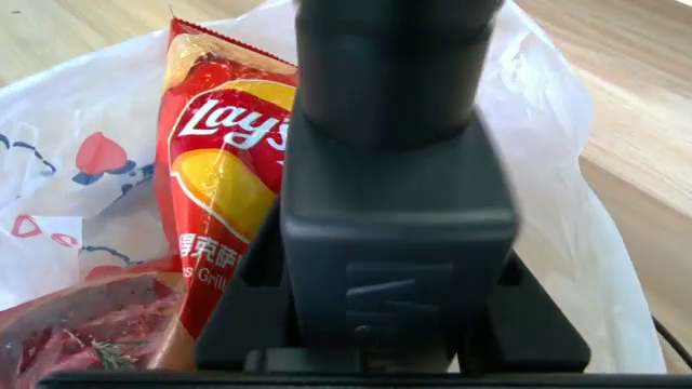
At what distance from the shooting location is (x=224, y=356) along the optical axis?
0.211 feet

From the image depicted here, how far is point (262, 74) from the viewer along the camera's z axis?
137mm

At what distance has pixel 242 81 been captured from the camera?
127mm

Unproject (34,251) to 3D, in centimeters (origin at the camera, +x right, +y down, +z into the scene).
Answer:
(-14.1, 2.6, 15.9)

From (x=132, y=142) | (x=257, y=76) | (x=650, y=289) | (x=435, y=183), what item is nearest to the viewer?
(x=435, y=183)

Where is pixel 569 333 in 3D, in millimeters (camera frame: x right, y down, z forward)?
(45, 28, 71)

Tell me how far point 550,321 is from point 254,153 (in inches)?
3.48

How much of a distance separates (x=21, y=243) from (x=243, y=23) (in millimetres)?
152

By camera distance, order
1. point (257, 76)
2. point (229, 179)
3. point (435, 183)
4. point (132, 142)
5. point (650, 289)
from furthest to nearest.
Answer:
point (650, 289) → point (132, 142) → point (257, 76) → point (229, 179) → point (435, 183)

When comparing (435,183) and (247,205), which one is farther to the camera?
(247,205)

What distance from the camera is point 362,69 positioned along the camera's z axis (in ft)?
0.165

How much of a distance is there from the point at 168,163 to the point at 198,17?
0.379 m

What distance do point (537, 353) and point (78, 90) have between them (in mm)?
190

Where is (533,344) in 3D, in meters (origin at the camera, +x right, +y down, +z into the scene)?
(0.037, 0.029, 0.069)

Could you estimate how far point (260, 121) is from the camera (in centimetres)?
11.6

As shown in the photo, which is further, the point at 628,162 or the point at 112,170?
the point at 628,162

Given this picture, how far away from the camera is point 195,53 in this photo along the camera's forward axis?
0.139 metres

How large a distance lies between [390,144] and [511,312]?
4.5cm

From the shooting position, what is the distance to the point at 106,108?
162 millimetres

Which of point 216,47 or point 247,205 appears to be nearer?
point 247,205

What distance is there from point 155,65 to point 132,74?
1.1 cm

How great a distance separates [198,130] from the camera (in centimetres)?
11.2

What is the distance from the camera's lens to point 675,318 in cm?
26.4
